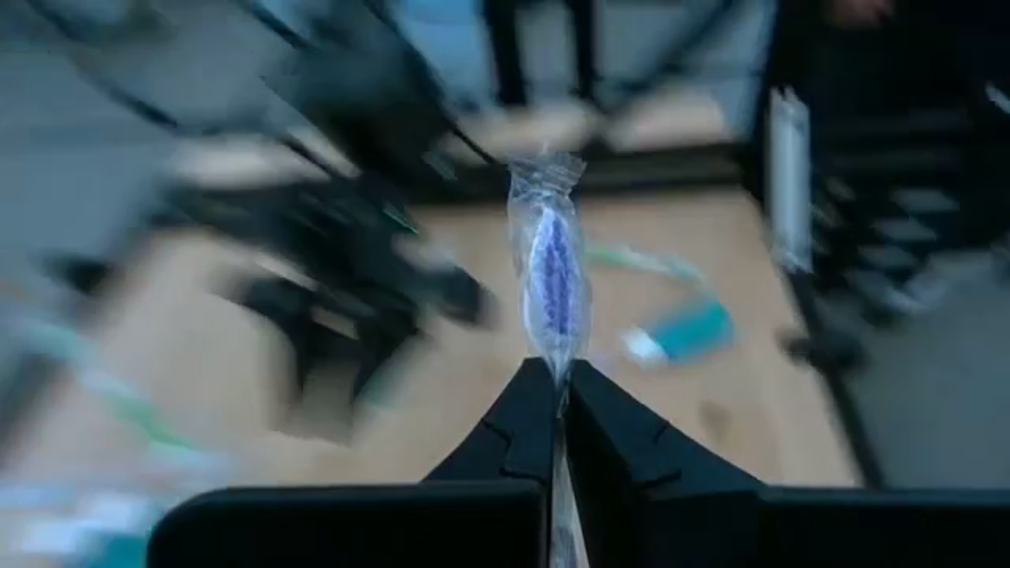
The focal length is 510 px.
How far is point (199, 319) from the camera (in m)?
0.528
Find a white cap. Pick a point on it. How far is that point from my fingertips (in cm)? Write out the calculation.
Where the fingertips would meet: at (556, 378), depth ≈ 11.0 cm
White cap: at (643, 349), depth ≈ 42.4 cm
Forward = object depth - fingertip depth = 42.4 - 11.0 = 31.4 cm
Right of the fingertips ≈ 10.1 cm
Down from the fingertips ≈ 3.1 cm
Total distance = √(forward² + right² + down²) = √(31.4² + 10.1² + 3.1²) = 33.1 cm
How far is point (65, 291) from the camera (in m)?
0.562
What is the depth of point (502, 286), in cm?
49.7
